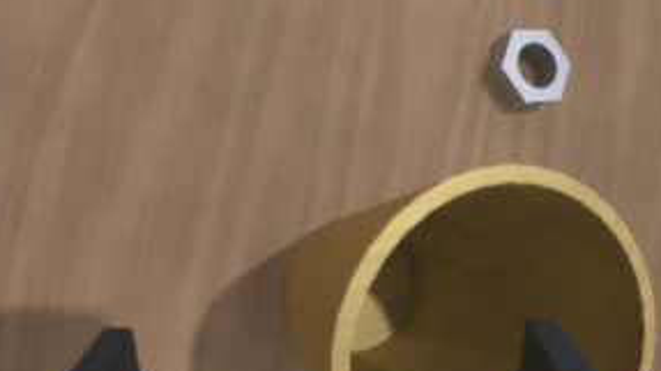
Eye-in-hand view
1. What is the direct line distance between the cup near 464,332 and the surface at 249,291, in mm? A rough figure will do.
roughly 69 mm
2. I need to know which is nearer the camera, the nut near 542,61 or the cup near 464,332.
the cup
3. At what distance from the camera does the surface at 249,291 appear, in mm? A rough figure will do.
roughly 194 mm
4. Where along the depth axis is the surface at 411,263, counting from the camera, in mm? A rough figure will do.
roughly 199 mm
